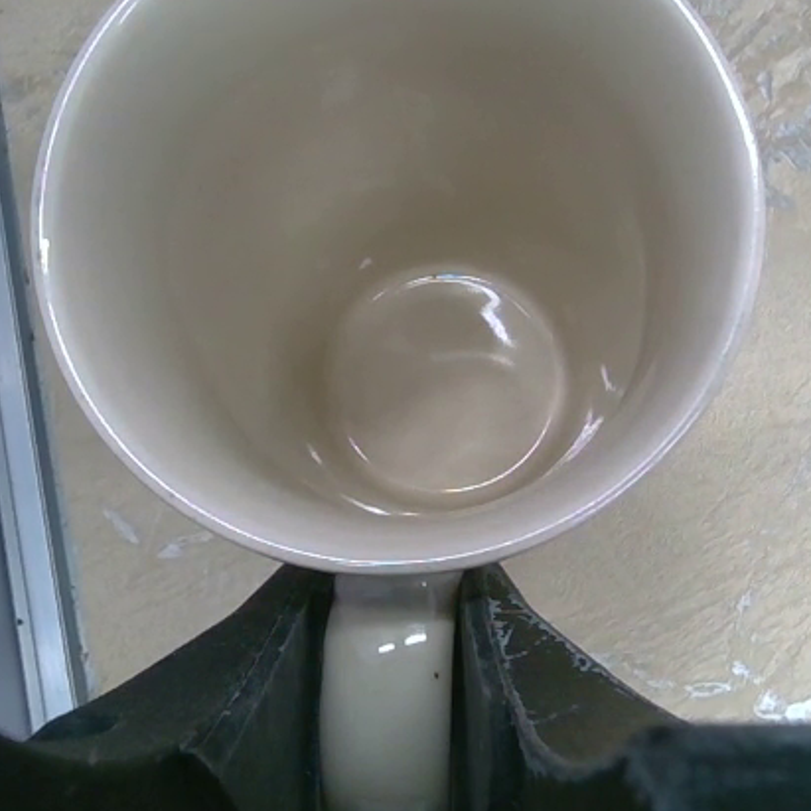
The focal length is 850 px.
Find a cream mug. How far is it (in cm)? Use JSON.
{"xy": [397, 214], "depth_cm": 16.1}
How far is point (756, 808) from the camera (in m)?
0.031
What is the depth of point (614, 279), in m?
0.145
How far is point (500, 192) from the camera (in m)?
0.153
